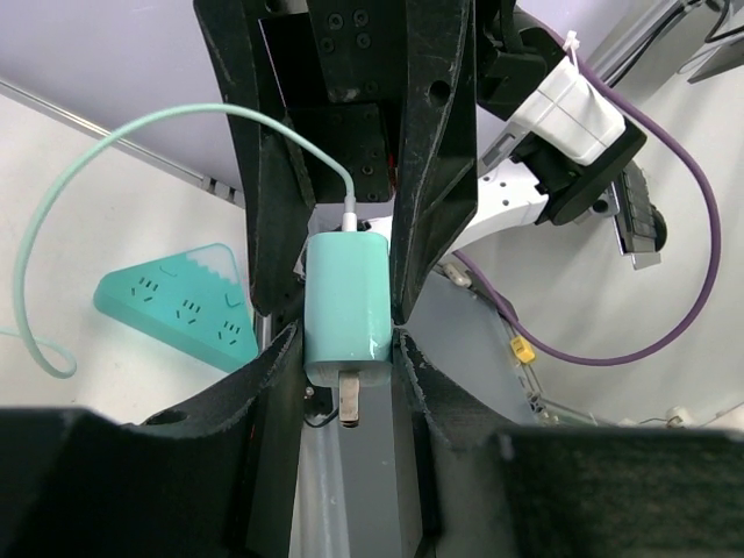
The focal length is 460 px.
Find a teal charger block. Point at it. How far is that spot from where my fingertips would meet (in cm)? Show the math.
Where the fingertips would meet: at (352, 336), depth ~ 14.9 cm
Teal charger block: at (347, 267), depth ~ 14.3 cm
Ahead = object depth - fingertip depth = 14.3 - 14.9 = -0.6 cm
Right of the fingertips ~ -0.1 cm
Down from the fingertips ~ -2.2 cm
Distance = sqrt(ahead**2 + right**2 + down**2) = sqrt((-0.6)**2 + (-0.1)**2 + (-2.2)**2) = 2.3 cm
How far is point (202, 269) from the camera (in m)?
0.450
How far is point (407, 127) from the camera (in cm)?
15.1
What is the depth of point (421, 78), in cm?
14.7
